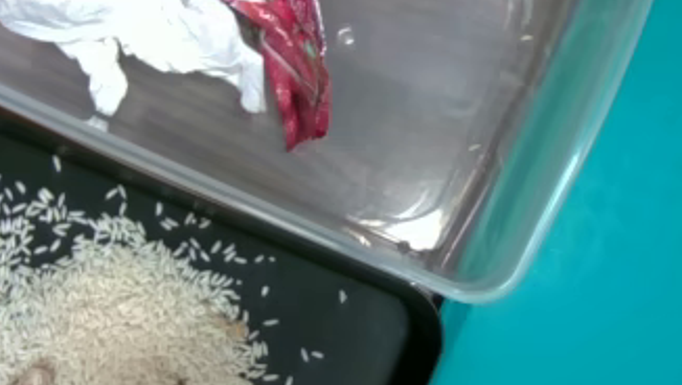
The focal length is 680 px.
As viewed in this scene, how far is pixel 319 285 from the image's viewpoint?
1.092 feet

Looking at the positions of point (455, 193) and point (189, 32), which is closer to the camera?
point (189, 32)

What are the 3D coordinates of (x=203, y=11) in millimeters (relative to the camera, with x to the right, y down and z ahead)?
(-57, -77, 311)

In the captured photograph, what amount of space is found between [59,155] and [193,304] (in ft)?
0.295

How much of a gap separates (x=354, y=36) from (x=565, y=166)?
140 millimetres

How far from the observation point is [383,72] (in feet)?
1.112

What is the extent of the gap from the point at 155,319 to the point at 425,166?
147 mm

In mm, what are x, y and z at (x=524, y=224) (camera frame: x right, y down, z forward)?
(67, 12, 241)

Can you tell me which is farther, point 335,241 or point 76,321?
point 76,321

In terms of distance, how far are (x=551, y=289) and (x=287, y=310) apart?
13.3 cm

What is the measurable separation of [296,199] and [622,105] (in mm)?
173

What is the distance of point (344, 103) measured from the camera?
338 millimetres

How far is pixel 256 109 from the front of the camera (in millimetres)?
316

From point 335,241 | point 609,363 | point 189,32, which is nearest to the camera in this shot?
point 335,241

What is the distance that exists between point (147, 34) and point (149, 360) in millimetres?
146

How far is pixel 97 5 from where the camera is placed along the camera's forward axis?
0.300 m

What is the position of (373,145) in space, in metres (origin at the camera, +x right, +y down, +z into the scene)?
(0.017, -0.022, 0.337)

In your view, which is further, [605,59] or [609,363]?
[609,363]

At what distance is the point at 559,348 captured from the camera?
0.333 m

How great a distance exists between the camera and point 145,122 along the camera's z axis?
0.331 meters

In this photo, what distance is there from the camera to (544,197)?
9.43 inches

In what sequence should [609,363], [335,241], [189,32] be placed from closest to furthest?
[335,241] < [189,32] < [609,363]

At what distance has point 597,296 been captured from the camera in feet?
1.099
